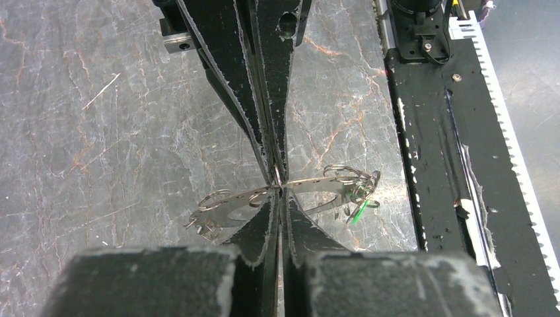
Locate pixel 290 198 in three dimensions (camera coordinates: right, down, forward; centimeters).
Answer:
(0.3, 1.7, 12.6)

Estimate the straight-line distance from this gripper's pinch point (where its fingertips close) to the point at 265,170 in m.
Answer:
0.016

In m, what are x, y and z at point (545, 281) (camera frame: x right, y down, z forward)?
(0.257, 0.120, 0.279)

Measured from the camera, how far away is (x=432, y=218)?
0.309 metres

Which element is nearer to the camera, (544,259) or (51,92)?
(544,259)

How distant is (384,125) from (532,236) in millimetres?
191

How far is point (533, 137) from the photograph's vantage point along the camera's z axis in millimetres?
331

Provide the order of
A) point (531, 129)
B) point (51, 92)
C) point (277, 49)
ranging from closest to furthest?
point (277, 49) → point (531, 129) → point (51, 92)

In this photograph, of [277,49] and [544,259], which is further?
[544,259]

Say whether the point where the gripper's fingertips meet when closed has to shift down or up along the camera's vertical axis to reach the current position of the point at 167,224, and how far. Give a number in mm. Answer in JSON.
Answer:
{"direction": "down", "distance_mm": 56}

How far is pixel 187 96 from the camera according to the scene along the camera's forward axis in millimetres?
381

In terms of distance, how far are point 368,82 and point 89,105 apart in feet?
1.235

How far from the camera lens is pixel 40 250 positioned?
12.76 inches

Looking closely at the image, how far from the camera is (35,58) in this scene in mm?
420

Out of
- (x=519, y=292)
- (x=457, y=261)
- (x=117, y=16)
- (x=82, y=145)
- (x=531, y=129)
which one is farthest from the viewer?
(x=117, y=16)

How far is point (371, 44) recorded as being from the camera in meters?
0.391

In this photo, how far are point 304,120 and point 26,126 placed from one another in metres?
0.373

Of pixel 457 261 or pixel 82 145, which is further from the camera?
pixel 82 145

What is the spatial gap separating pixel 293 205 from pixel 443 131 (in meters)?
0.297

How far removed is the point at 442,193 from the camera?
318 mm

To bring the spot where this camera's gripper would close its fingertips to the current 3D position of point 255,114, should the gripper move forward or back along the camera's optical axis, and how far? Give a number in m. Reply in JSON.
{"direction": "back", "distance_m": 0.020}

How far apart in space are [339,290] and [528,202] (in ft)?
1.251

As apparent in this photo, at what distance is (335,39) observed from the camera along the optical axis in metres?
0.398

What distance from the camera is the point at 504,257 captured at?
28.9 centimetres

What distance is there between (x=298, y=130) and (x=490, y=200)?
0.746 feet

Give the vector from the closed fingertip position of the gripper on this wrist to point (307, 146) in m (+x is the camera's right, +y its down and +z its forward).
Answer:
(0.030, -0.034, 0.197)

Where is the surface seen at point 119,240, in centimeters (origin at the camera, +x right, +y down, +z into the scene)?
(-18.7, 9.2, 32.2)
